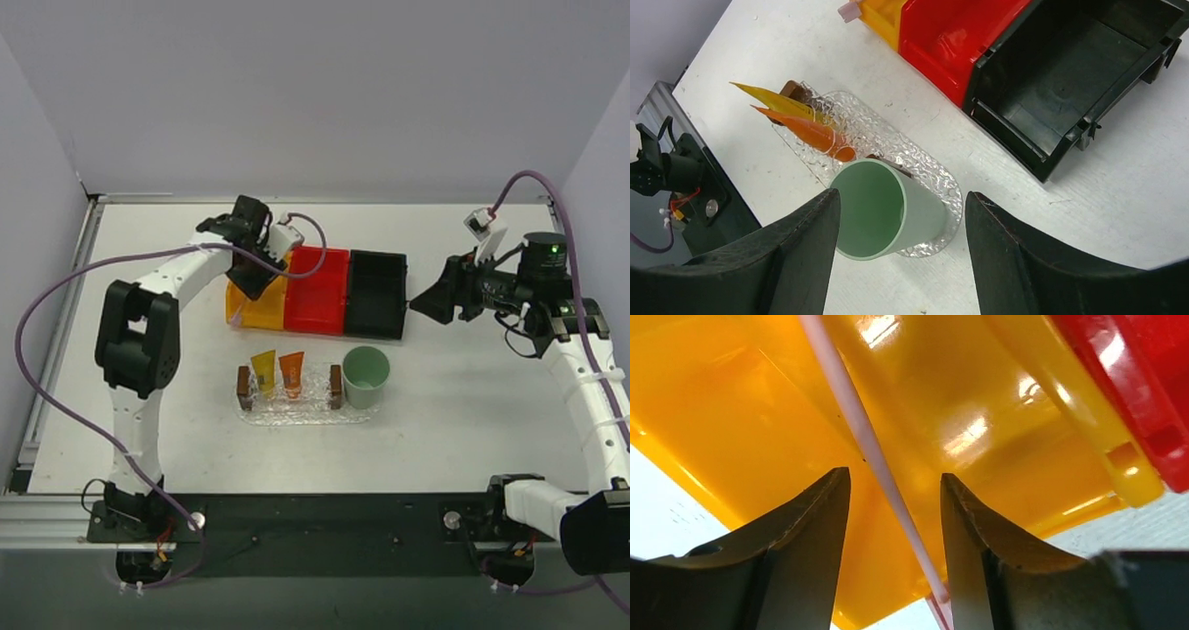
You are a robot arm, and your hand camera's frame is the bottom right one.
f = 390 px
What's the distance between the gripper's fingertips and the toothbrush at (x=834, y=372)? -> ~1.9 in
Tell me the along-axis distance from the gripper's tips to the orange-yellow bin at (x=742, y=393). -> ~1.3 in
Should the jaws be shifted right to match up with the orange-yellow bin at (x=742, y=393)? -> no
